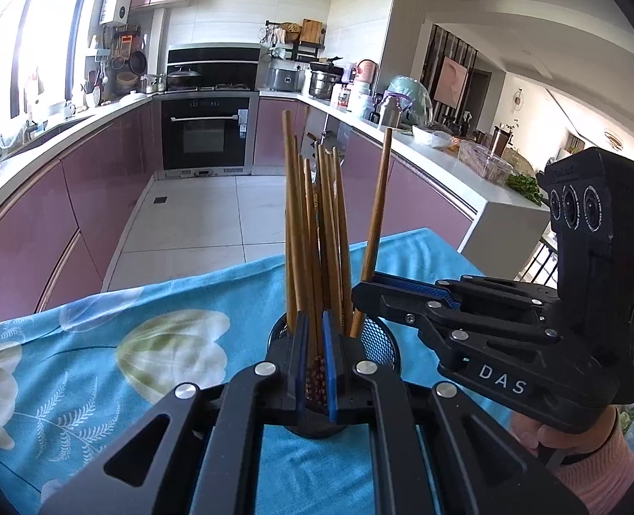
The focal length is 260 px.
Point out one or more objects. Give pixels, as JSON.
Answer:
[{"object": "mesh holder", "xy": [381, 342]}]

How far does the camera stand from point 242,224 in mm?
1655

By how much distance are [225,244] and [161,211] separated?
0.645 meters

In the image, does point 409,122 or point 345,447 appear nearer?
point 345,447

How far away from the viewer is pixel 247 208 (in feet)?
5.939

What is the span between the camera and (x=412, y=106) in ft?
4.166

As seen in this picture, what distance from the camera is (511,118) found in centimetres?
301.9

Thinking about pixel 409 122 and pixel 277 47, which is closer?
pixel 409 122

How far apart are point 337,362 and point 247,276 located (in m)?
0.253

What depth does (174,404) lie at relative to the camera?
0.188 feet

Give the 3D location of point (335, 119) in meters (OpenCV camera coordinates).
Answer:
(0.115, -0.837, 1.416)

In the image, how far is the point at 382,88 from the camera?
1.401m

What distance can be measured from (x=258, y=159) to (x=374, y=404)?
7.777ft

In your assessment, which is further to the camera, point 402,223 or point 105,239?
point 105,239

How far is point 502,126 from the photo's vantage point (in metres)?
3.222

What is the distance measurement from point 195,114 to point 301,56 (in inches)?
48.74

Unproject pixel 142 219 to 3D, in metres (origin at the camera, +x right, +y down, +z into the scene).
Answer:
(-1.216, -0.258, 1.496)

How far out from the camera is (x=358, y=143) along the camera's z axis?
1114mm
